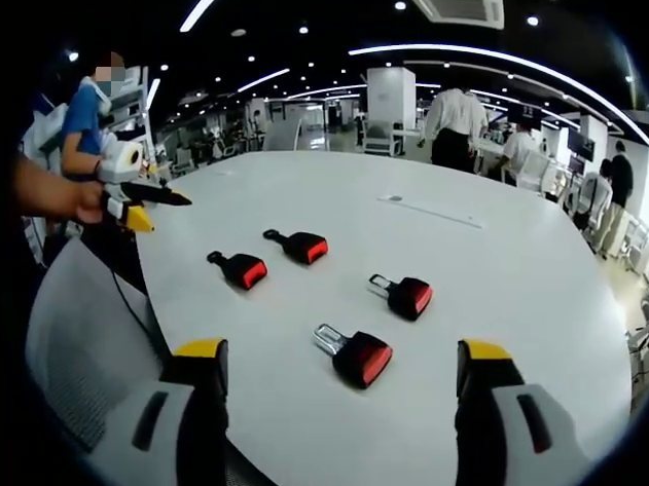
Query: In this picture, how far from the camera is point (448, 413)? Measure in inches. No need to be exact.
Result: 5 in.
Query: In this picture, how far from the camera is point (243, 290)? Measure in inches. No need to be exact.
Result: 12 in.
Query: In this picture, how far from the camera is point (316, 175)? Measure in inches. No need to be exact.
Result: 33 in.
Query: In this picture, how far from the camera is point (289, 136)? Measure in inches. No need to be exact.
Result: 62 in.
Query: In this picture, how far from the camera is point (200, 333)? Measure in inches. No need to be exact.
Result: 10 in.
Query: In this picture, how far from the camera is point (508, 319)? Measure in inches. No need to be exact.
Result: 8 in.
